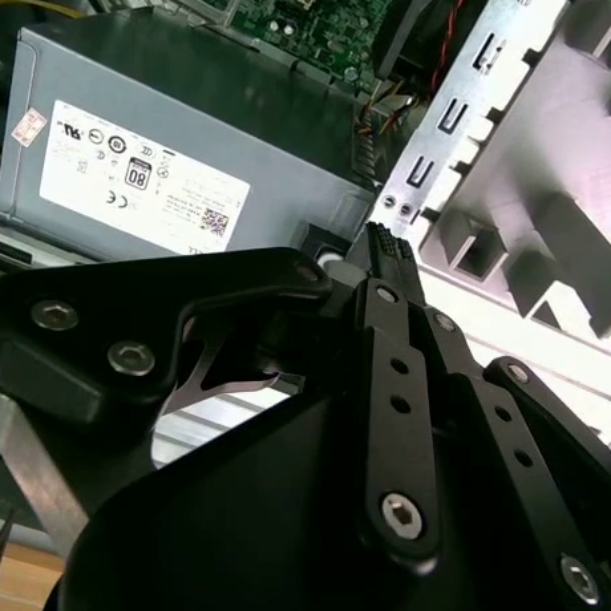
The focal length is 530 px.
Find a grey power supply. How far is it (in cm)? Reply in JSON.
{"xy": [161, 140], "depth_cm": 19.9}
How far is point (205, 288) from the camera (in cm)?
9.7
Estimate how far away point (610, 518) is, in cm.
8.9
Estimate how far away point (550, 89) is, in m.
0.33
